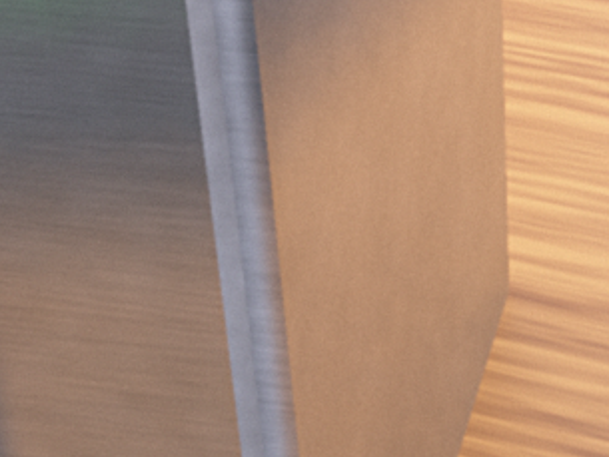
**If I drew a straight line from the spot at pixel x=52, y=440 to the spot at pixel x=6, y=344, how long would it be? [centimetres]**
2.8

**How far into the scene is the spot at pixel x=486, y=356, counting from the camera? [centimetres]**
73.4

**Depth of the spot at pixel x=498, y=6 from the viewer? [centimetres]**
69.0

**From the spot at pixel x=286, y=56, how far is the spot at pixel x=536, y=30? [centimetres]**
46.2

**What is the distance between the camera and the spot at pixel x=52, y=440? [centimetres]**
49.9

